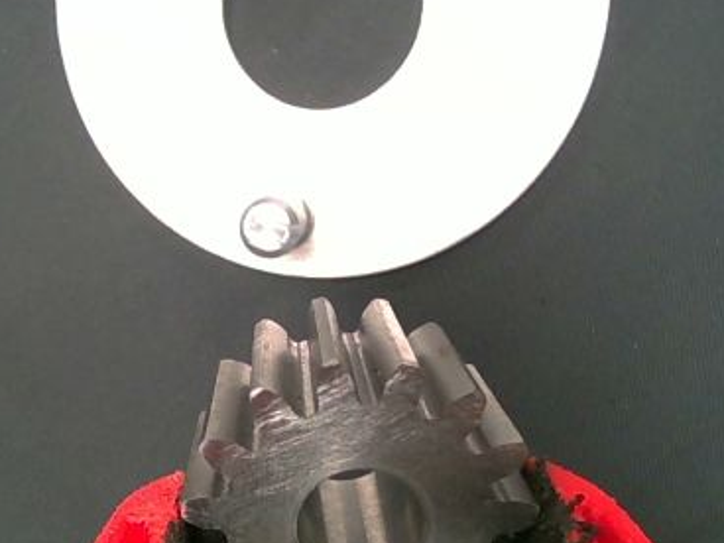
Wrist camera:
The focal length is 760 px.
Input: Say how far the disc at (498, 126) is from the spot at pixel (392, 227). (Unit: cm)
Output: I'd say 3.5 centimetres.
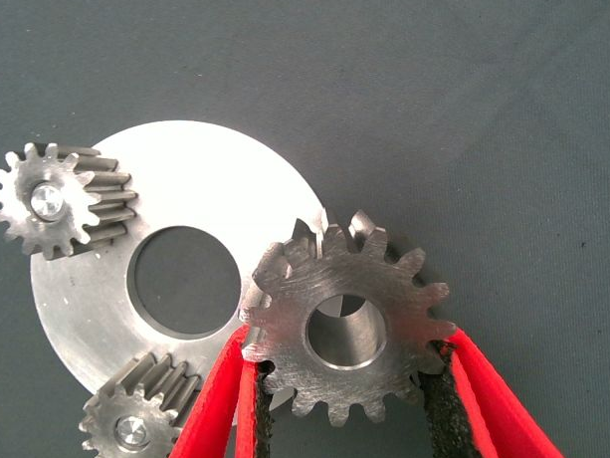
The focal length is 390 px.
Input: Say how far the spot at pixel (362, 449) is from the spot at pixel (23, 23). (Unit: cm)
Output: I'd say 23.9 centimetres.
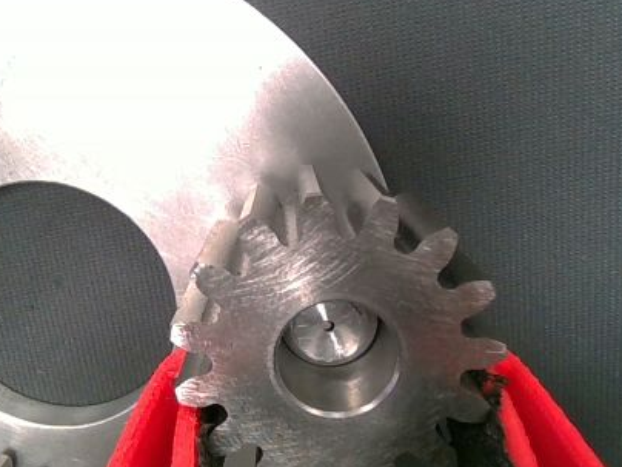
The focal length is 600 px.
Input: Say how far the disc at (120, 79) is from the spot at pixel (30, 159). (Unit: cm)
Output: I'd say 2.2 centimetres.
